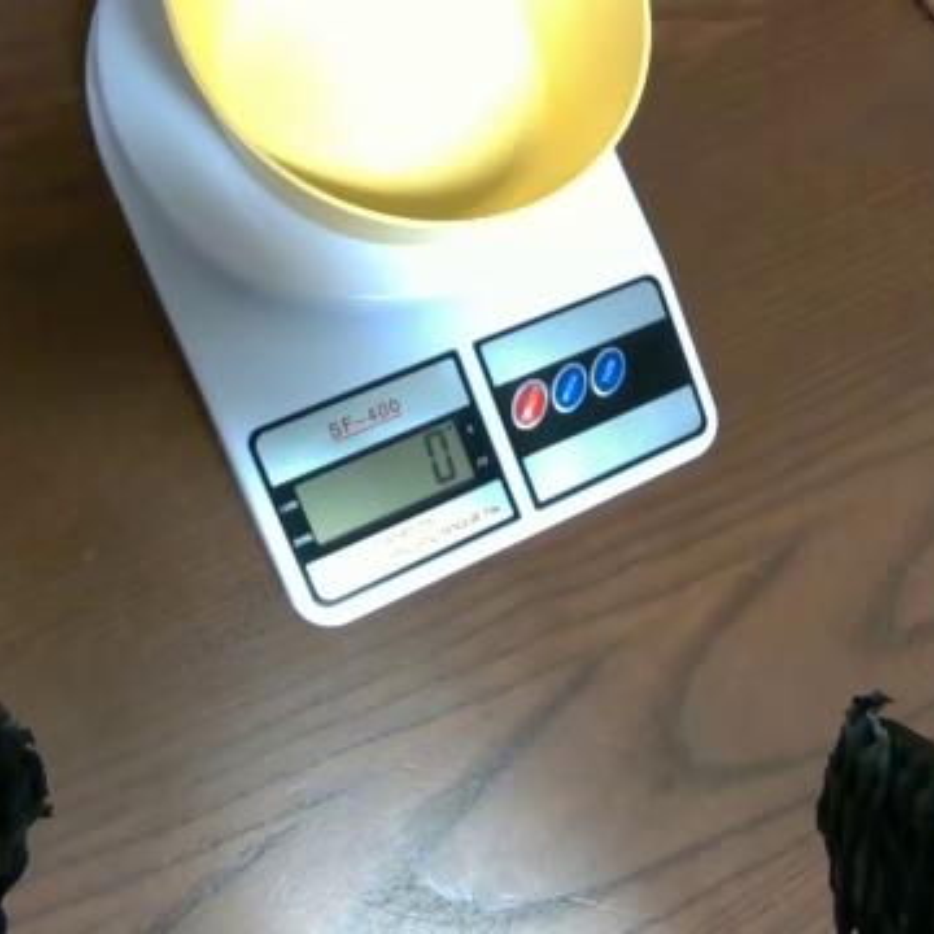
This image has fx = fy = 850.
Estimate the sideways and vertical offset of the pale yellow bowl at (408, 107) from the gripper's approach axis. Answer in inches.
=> 0.3 inches to the left / 2.3 inches up
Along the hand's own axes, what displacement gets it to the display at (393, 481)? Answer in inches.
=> 0.5 inches to the left / 1.6 inches down / 6.0 inches forward
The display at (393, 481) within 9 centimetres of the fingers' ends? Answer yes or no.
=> no
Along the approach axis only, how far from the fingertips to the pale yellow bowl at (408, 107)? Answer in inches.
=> 7.3 inches
